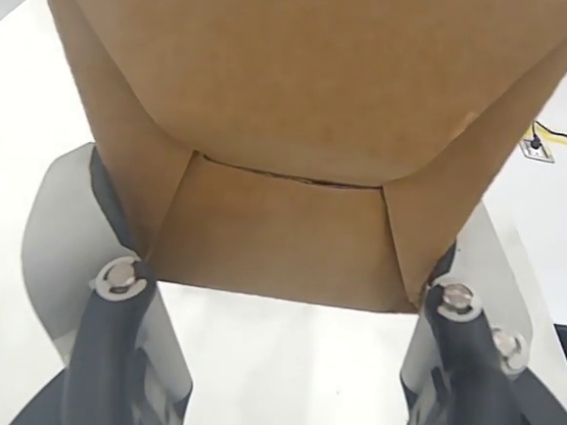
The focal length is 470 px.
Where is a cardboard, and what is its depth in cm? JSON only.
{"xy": [313, 49], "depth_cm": 6.9}
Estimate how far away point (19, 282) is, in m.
0.313
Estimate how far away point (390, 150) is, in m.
0.082
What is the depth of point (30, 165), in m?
0.388
